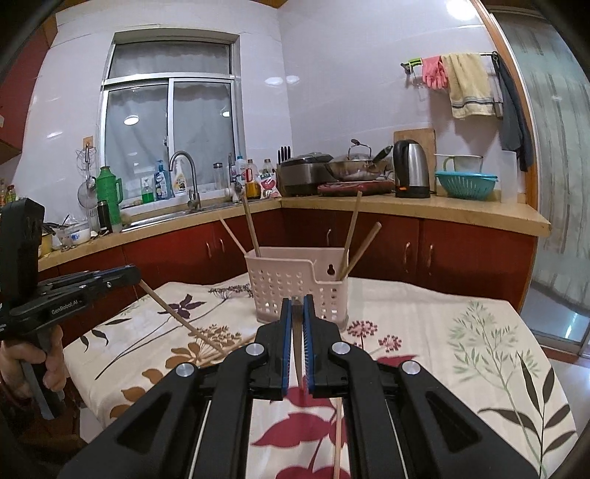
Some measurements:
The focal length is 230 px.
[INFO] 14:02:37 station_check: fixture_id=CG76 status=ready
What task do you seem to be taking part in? It looks like wooden sticks are being sorted into a pale pink holder on the table.
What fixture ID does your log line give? CG76
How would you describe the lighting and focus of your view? Bright indoor light, mostly sharp focus
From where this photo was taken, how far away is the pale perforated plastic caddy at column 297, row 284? 38.5 centimeters
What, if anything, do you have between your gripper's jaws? A thin wooden stick, which looks like a chopstick, is between my jaws.
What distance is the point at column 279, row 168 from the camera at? 133.1 centimeters
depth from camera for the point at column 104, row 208 74.3 centimeters
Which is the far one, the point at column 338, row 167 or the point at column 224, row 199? the point at column 224, row 199
